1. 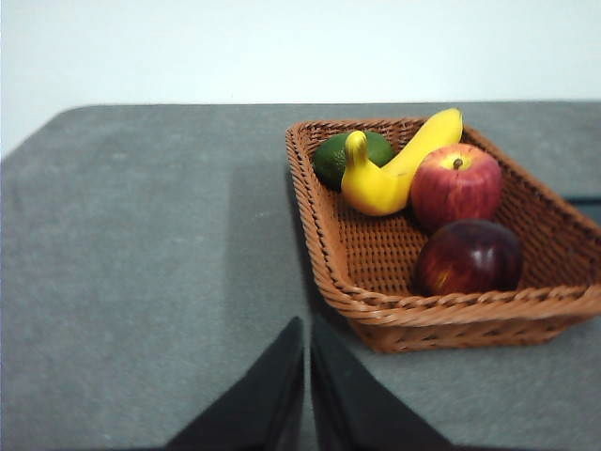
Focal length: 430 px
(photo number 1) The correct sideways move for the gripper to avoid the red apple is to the left.
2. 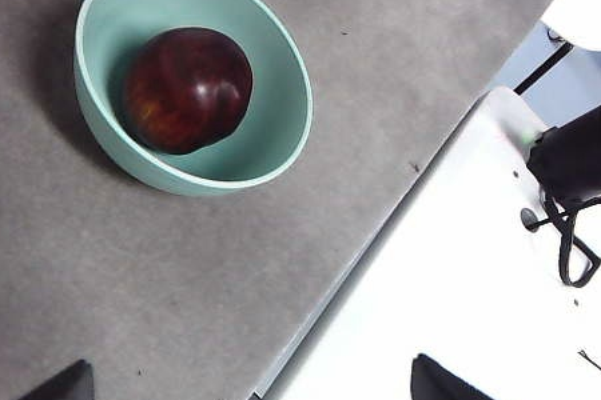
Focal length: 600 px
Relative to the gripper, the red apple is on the left.
